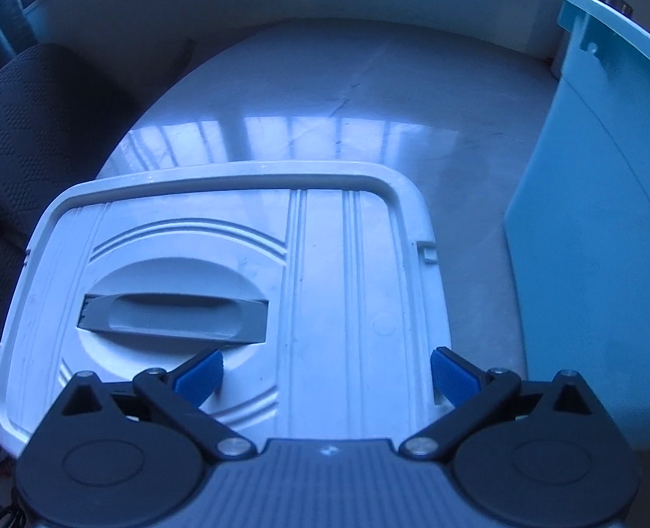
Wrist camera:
**Question:** I need to know which of the point at 262,249 and the point at 188,456 is farther from the camera.
(1) the point at 262,249
(2) the point at 188,456
**Answer:** 1

**Question:** I need to know which of the point at 262,14 and the point at 459,238 is farther from the camera.
(1) the point at 459,238
(2) the point at 262,14
**Answer:** 2

**Question:** I need to know which of the point at 210,117 and the point at 166,241 is farther from the camera.
(1) the point at 166,241
(2) the point at 210,117
**Answer:** 2

